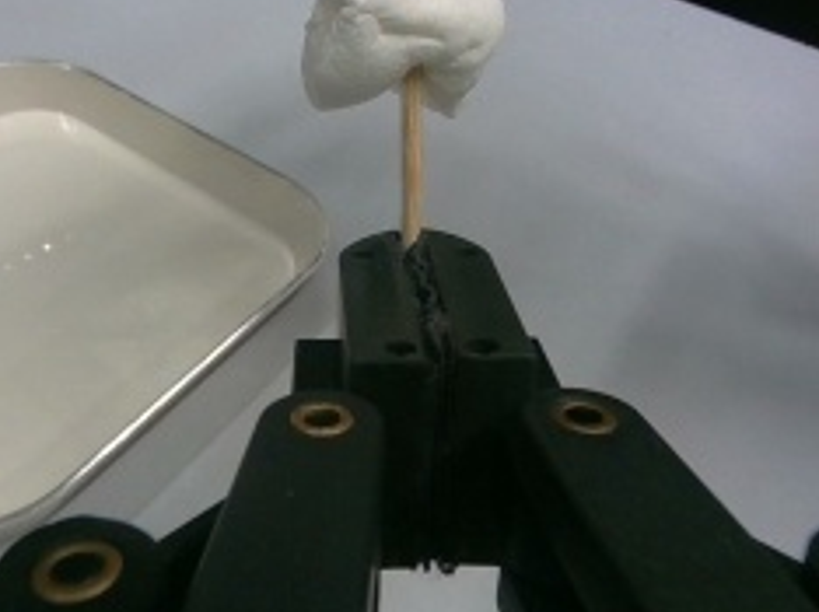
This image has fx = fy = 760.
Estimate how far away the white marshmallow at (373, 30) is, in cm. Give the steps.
True size ≈ 2.8 cm
Edges: (311, 19), (490, 52)
Size in pixels = √((490 - 311)² + (52 - 19)²) = 182 px
Distance = focal length × true size / size in pixels = 760 × 2.8 / 182 = 11.7 cm
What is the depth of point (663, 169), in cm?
32.5
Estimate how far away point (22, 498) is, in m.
0.178
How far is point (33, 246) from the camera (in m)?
0.236
